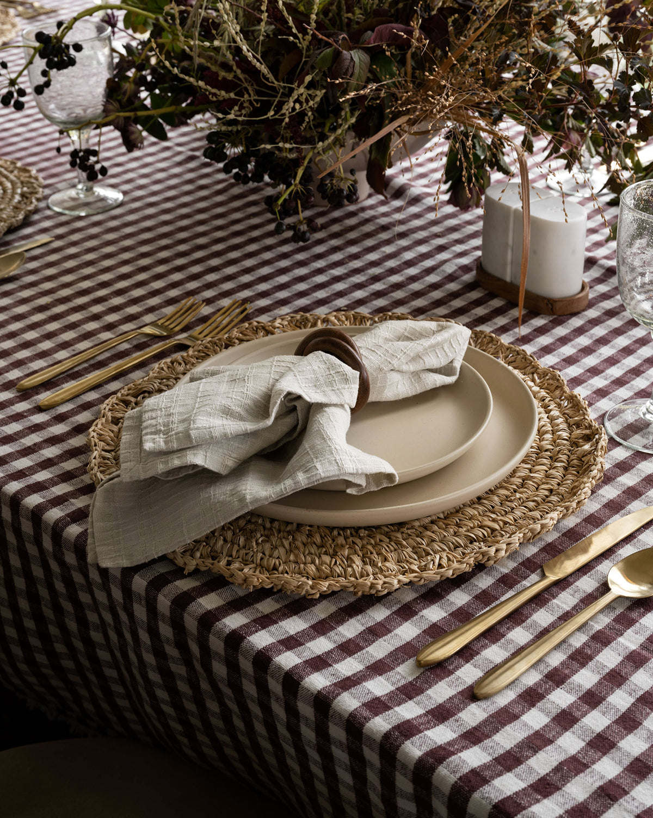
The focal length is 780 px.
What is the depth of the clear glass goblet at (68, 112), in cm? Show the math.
Edge pixels: (80, 19), (93, 214)
True size ≈ 29.1 cm
Size in pixels = √((93 − 80)² + (214 − 19)²) = 195 px
Depth = focal length × true size / size in pixels = 780 × 29.1 / 195 = 116.4 cm
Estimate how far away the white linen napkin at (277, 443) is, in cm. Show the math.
Edge pixels: (94, 493), (457, 378)
True size ≈ 30.2 cm
Size in pixels = √((457 − 94)² + (493 − 378)²) = 381 px
Depth = focal length × true size / size in pixels = 780 × 30.2 / 381 = 61.8 cm
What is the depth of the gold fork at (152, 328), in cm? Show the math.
Edge pixels: (18, 391), (202, 301)
True size ≈ 24.3 cm
Size in pixels = √((202 − 18)² + (391 − 301)²) = 205 px
Depth = focal length × true size / size in pixels = 780 × 24.3 / 205 = 92.5 cm
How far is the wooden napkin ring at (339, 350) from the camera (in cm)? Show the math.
Edge pixels: (304, 336), (367, 400)
True size ≈ 7.9 cm
Size in pixels = √((367 − 304)² + (400 − 336)²) = 90 px
Depth = focal length × true size / size in pixels = 780 × 7.9 / 90 = 68.5 cm
